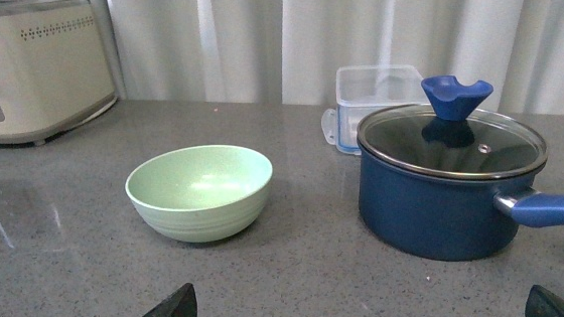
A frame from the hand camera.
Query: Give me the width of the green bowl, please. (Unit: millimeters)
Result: 116 mm.
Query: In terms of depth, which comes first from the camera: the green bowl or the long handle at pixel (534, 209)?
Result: The long handle.
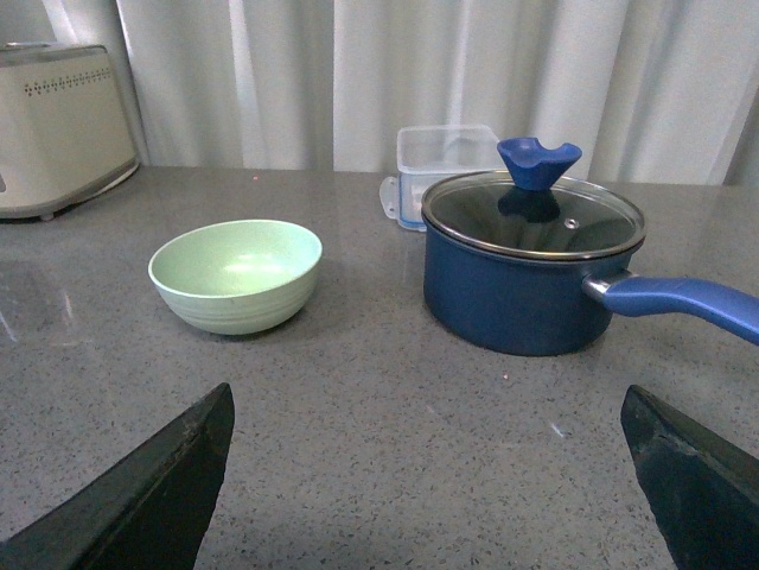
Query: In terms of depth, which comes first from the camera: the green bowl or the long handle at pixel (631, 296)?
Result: The long handle.
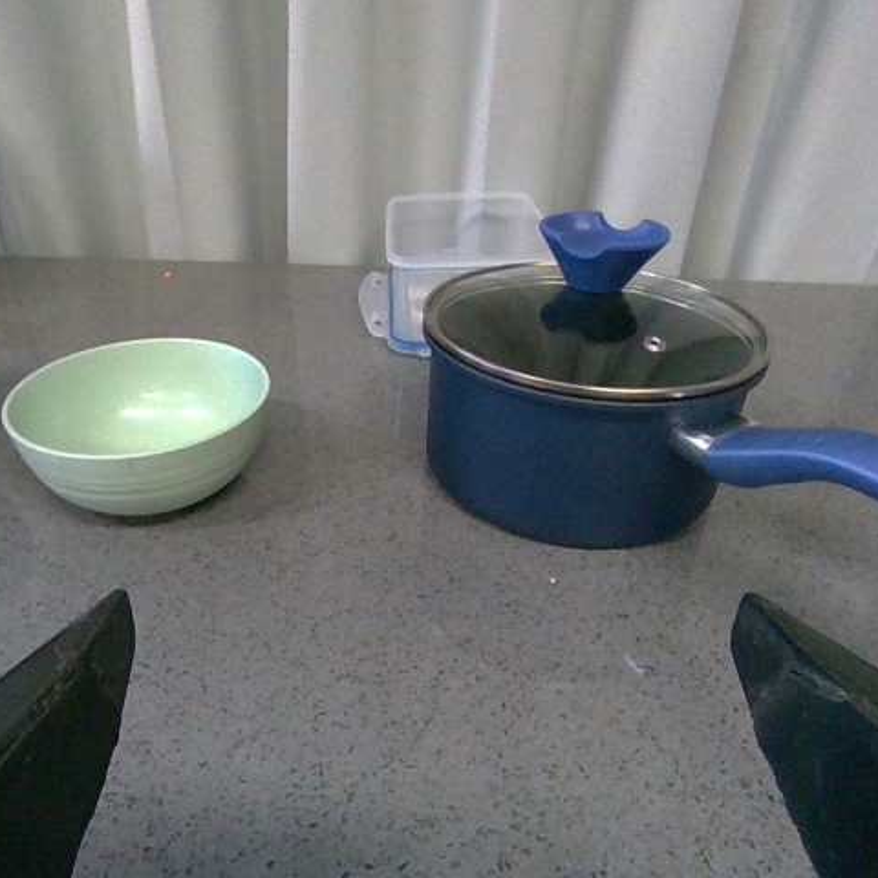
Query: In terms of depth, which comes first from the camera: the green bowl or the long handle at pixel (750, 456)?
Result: The long handle.
